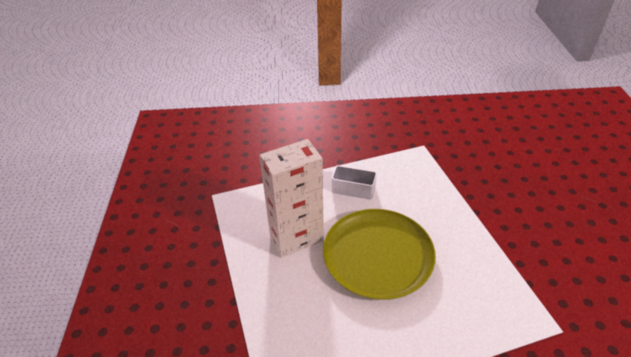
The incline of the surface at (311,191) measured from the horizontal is 90°.
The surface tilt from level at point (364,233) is 0°.
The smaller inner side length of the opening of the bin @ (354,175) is 3 cm.
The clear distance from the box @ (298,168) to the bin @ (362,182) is 8 cm.
